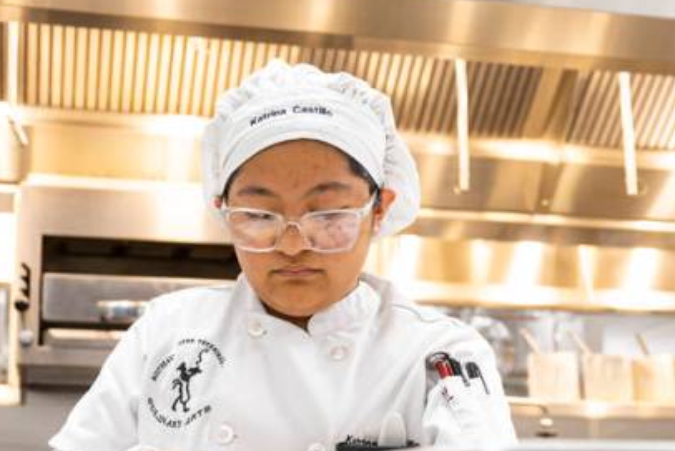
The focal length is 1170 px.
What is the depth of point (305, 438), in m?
1.363
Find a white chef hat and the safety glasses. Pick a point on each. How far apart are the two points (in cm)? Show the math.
White chef hat: pixel (313, 118), depth ≈ 123.7 cm
Safety glasses: pixel (308, 227), depth ≈ 125.5 cm
Difference in the image plane ≈ 11.3 cm
Depth difference = 125.5 − 123.7 = 1.8 cm
Total distance = √(difference in the image plane² + depth difference²) = √(11.3² + 1.8²) = 11.4 cm
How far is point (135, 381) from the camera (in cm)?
142.5
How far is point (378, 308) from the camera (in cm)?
142.9
